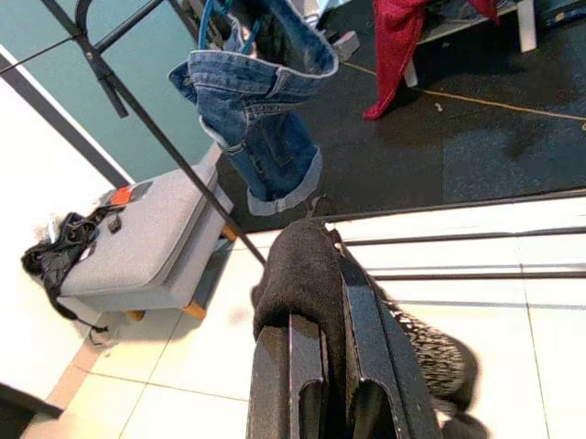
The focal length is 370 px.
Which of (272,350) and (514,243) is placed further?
(514,243)

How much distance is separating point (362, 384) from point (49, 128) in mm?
1538

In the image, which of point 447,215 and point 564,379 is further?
point 447,215

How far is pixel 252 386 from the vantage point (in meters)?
0.068

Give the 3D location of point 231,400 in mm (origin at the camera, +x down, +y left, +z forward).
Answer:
(506, 175, 1027)

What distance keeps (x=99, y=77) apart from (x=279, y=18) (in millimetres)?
387

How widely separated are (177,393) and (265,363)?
1.218 metres

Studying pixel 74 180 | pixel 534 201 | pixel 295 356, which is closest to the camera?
pixel 295 356

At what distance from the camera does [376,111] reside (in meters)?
1.550

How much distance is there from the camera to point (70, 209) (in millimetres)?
1341

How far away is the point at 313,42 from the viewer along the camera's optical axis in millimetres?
550

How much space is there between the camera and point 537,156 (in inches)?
41.58

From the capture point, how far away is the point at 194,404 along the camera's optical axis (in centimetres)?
107.0

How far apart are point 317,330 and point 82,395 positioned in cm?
155.7

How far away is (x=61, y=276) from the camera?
1185 mm

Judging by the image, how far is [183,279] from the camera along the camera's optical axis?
1.138m

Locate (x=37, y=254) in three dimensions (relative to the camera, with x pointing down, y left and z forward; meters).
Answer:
(0.120, 0.844, 1.214)

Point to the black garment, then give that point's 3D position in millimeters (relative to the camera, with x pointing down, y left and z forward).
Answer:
(308, 273), at (13, -3, 86)
